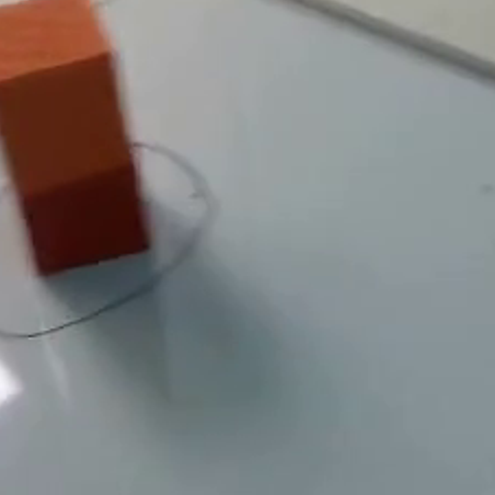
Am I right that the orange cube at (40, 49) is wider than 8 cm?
No.

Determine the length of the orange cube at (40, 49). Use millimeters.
106 mm.

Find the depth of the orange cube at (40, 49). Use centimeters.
49.8 cm.

